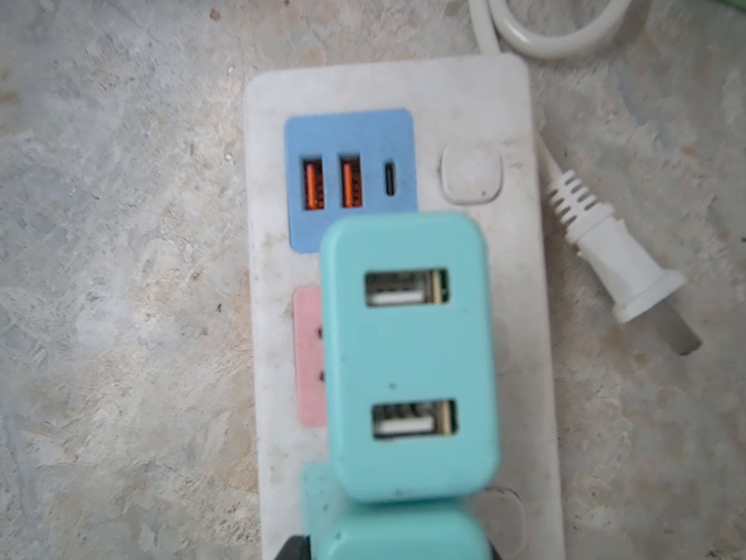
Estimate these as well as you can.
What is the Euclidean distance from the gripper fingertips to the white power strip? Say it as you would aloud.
twelve centimetres
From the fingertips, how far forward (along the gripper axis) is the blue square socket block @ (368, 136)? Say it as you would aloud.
six centimetres
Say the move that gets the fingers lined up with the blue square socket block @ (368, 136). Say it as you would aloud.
zero centimetres to the left; eight centimetres up
